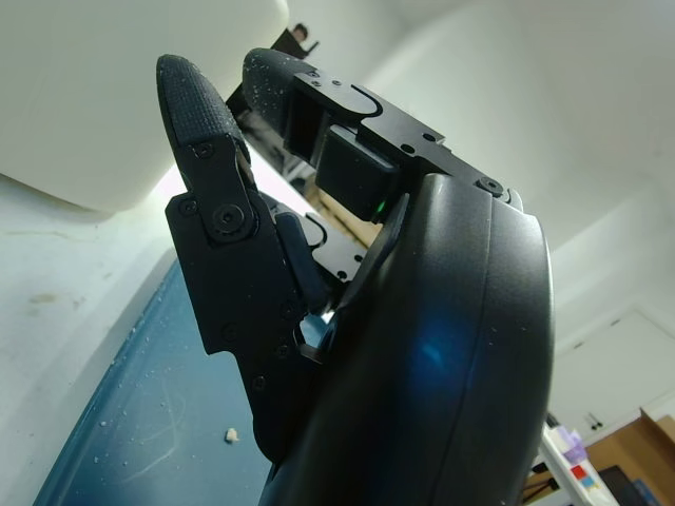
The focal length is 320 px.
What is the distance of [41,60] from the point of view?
0.448ft

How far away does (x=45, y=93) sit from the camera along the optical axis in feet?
0.477

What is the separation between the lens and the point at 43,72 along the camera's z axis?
140mm
